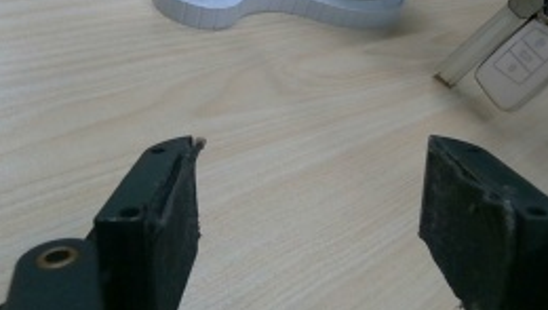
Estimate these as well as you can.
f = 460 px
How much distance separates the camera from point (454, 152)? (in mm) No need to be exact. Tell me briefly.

The picture puts point (454, 152) at a depth of 91 millimetres.

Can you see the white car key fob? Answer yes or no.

Yes.

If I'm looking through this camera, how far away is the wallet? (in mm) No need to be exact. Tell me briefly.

No wallet in view, so I can't say.

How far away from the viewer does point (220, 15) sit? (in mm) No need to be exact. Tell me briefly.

The distance from the camera to point (220, 15) is 294 millimetres.

